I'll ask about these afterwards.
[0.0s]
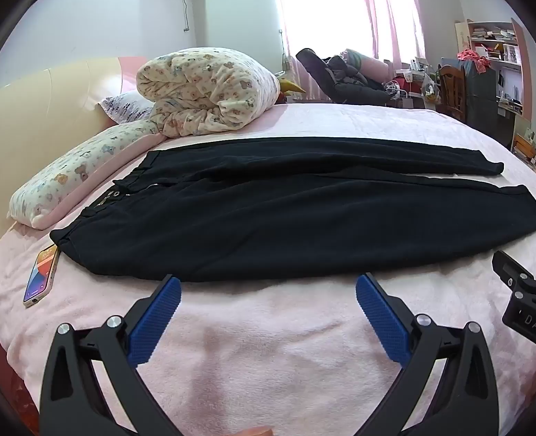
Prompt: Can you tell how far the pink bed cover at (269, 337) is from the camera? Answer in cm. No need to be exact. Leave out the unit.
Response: 12

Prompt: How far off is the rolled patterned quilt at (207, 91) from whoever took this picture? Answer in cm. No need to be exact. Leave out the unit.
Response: 60

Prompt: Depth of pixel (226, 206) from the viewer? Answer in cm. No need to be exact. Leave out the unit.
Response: 26

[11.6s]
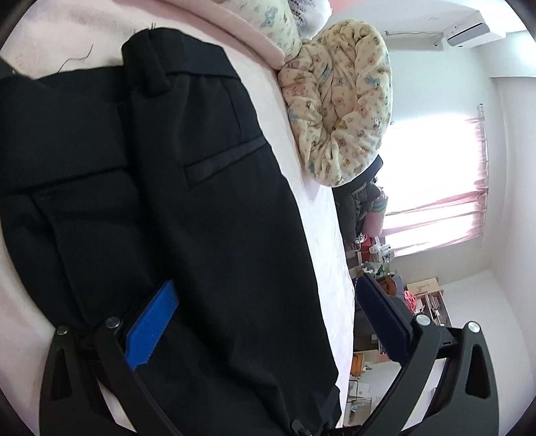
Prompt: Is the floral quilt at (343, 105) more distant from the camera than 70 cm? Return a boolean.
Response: False

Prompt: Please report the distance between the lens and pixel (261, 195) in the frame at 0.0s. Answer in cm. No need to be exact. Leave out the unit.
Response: 27

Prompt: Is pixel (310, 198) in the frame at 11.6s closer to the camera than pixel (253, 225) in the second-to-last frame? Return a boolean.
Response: False

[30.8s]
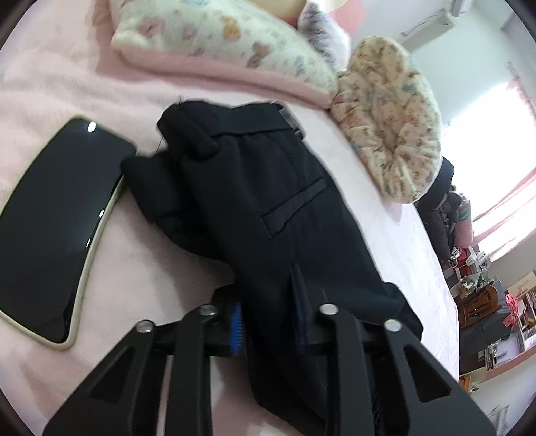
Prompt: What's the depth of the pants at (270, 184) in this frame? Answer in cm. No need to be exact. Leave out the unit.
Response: 14

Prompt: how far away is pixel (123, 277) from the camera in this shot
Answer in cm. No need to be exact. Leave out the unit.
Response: 9

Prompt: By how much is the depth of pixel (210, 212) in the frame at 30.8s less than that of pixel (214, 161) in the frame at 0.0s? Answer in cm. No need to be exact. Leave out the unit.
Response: 25

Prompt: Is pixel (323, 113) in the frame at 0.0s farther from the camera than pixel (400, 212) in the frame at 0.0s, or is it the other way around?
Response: pixel (323, 113) in the frame at 0.0s

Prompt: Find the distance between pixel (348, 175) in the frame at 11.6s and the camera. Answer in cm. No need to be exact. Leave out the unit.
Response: 56

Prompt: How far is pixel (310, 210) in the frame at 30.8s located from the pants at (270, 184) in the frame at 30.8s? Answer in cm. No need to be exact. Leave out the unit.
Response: 4

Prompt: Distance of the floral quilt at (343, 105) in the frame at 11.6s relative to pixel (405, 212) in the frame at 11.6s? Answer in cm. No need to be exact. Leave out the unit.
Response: 216

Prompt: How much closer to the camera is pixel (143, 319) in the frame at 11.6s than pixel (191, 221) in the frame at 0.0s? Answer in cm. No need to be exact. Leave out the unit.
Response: 16

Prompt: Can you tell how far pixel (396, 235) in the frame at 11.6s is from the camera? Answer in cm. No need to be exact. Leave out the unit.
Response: 241

